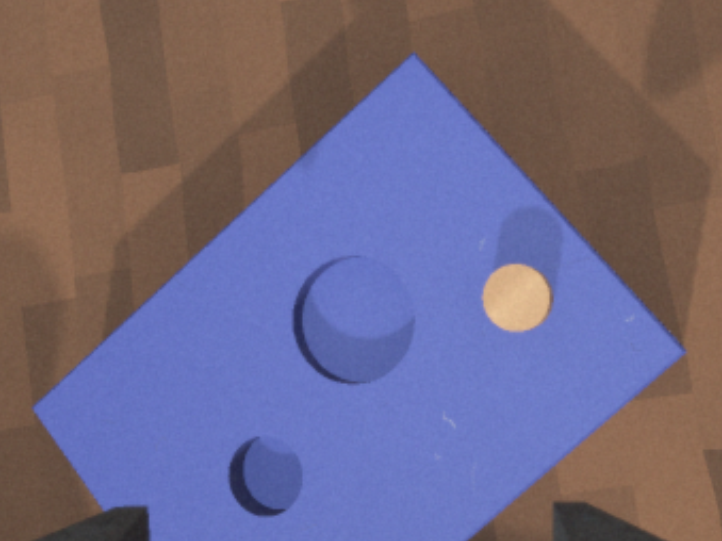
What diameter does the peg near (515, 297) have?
10 millimetres
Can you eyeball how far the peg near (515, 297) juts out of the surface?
6 millimetres
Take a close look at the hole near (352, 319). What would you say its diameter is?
21 millimetres
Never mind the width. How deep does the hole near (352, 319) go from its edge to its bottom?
5 millimetres
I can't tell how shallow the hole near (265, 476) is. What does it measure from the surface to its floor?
6 millimetres
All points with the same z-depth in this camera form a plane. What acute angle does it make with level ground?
16 deg
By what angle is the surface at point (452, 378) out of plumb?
90 deg
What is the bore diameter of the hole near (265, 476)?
13 millimetres
